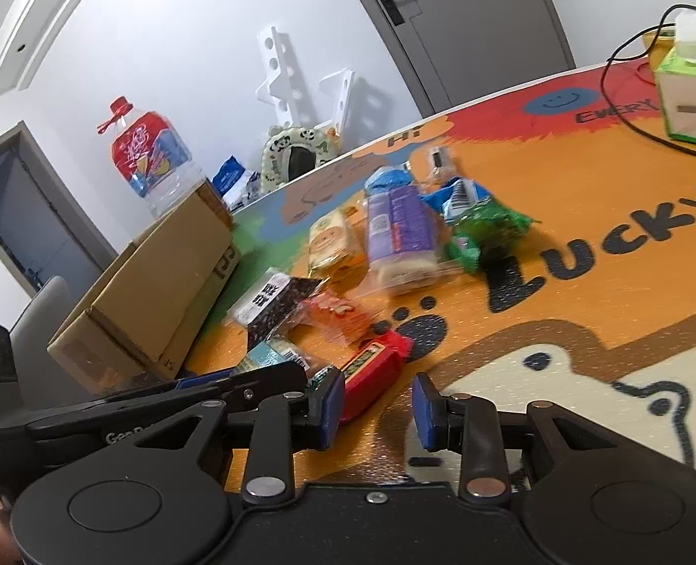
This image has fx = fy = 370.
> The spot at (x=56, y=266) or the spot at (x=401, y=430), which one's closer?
Looks like the spot at (x=401, y=430).
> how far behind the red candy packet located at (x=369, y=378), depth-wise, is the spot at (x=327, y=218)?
14.9 cm farther.
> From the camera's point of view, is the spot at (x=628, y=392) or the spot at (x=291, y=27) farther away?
Farther: the spot at (x=291, y=27)
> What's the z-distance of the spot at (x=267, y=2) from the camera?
I'd say 149.1 cm.
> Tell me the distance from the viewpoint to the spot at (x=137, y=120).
I'd say 46.7 cm.
